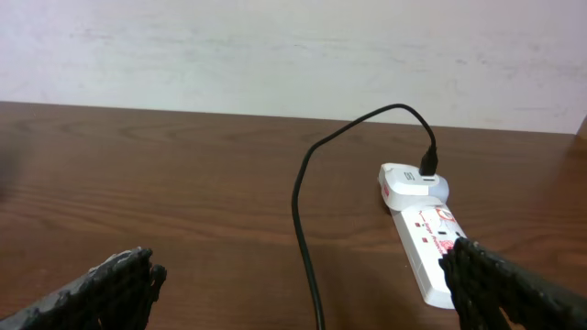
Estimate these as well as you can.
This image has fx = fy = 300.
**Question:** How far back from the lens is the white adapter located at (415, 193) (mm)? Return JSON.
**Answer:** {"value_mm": 349}

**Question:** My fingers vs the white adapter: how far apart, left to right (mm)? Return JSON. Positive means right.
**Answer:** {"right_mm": 145}

